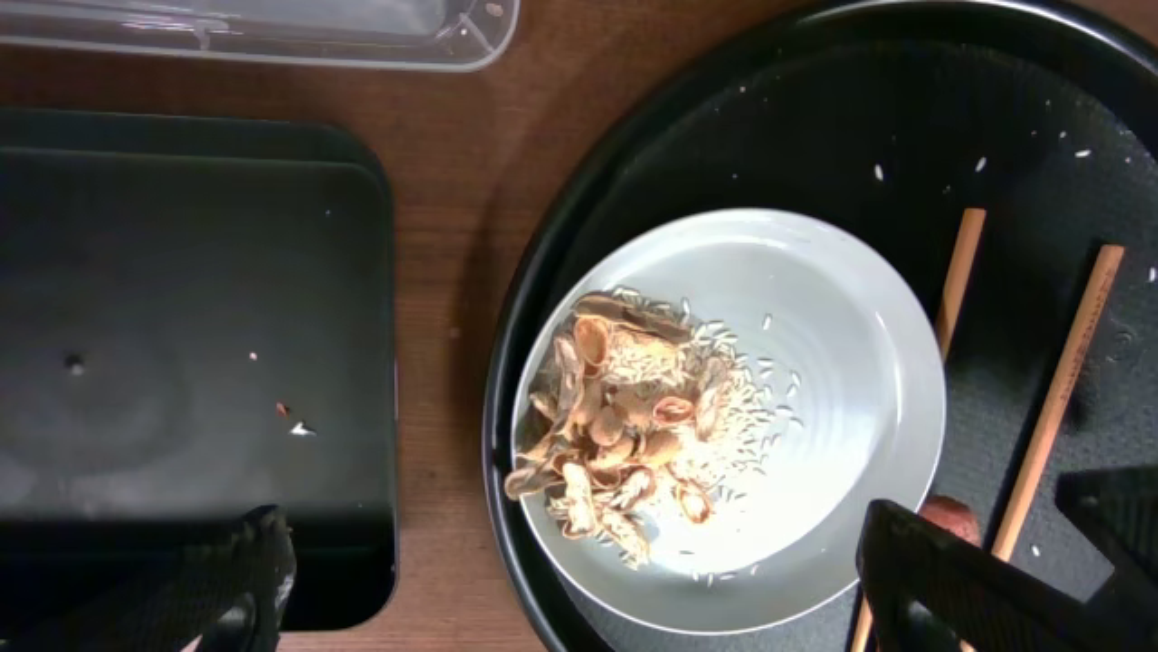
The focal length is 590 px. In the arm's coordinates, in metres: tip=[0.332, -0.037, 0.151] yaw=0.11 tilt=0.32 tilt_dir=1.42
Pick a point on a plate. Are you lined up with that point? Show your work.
Plate: at (773, 274)
Where the gripper would land: (548, 356)
Gap right in the picture ≈ 0.096 m
Gap up in the picture ≈ 0.033 m
Picture right, in the arm's axes = (cos(yaw), sin(yaw)) = (cos(0.11), sin(0.11)) = (0.994, 0.110)
Picture up, in the arm's axes = (-sin(yaw), cos(yaw)) = (-0.110, 0.994)
Move = gap right × picture right + gap up × picture up = 0.096 × (0.994, 0.110) + 0.033 × (-0.110, 0.994) = (0.092, 0.043) m
New position = tip + move = (0.332, -0.037) + (0.092, 0.043) = (0.424, 0.006) m
Distance to move = √(0.092² + 0.043²) = 0.102 m
Lined up (within 0.02 m)? 0.102 ≥ 0.02, so no
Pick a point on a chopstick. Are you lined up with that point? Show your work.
Chopstick: at (974, 214)
Where the gripper would land: (548, 356)
Gap right in the picture ≈ 0.185 m
Gap up in the picture ≈ 0.059 m
Picture right, in the arm's axes = (cos(yaw), sin(yaw)) = (cos(0.11), sin(0.11)) = (0.994, 0.110)
Picture up, in the arm's axes = (-sin(yaw), cos(yaw)) = (-0.110, 0.994)
Move = gap right × picture right + gap up × picture up = 0.185 × (0.994, 0.110) + 0.059 × (-0.110, 0.994) = (0.177, 0.079) m
New position = tip + move = (0.332, -0.037) + (0.177, 0.079) = (0.509, 0.042) m
Distance to move = √(0.177² + 0.079²) = 0.194 m
Lined up (within 0.02 m)? 0.194 ≥ 0.02, so no
